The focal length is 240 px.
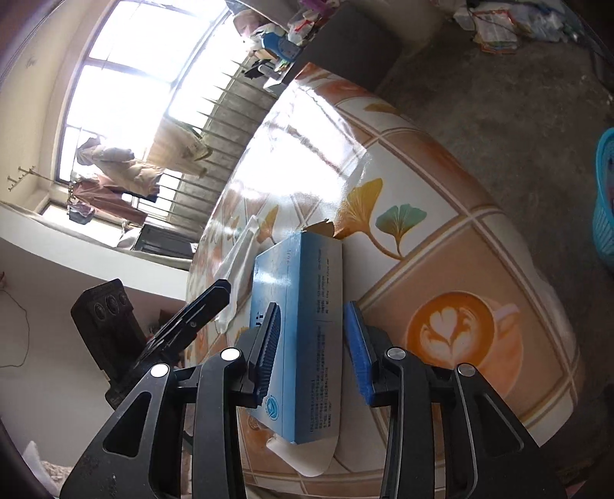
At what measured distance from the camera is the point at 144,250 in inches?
58.23

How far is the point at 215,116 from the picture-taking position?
6.082ft

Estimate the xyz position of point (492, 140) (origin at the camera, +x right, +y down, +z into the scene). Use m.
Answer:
(0.507, -0.322, 0.472)

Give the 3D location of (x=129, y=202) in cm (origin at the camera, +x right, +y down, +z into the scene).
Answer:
(-178.3, -49.3, 171.1)

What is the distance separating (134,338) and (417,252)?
24.9 centimetres

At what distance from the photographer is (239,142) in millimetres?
2137

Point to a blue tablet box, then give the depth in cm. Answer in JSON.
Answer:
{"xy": [296, 307], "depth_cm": 11.9}

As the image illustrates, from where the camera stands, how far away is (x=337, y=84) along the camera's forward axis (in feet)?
0.813

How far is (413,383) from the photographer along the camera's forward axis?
61mm

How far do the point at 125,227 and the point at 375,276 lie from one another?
284.8cm

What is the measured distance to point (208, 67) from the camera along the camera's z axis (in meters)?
1.486

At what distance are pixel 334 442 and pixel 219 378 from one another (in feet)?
0.297

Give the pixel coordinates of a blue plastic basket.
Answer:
(604, 200)

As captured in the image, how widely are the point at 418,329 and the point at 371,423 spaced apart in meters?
0.057

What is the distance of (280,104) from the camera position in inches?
15.16

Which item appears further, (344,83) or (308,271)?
(344,83)

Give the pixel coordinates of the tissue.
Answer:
(242, 250)

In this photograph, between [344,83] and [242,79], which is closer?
[344,83]

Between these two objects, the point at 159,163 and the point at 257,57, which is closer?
the point at 257,57

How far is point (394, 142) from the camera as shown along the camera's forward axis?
149mm
